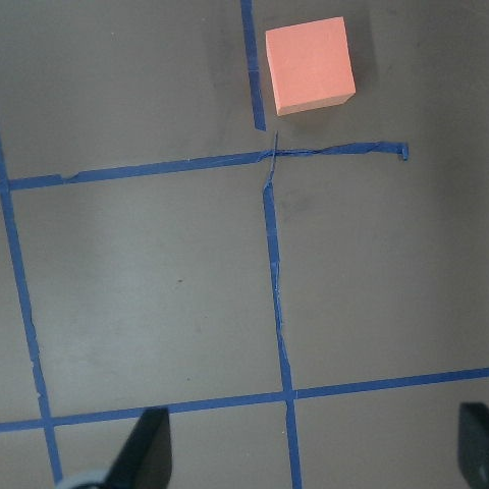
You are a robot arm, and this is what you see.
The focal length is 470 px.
- sensor-to-orange block seen at (x=310, y=66) distance (cm): 36.7
- Image-frame vertical shift to point the jaws at the orange block seen at (x=310, y=66): up
